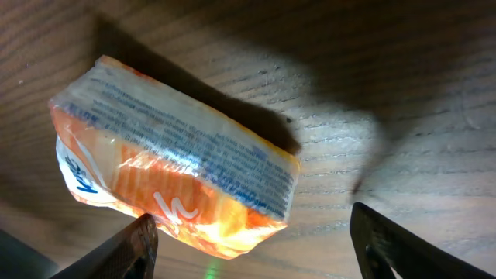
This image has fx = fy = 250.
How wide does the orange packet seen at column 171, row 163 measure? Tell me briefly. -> It's about 0.040m across.
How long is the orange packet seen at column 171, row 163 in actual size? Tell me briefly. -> Approximately 0.076m.
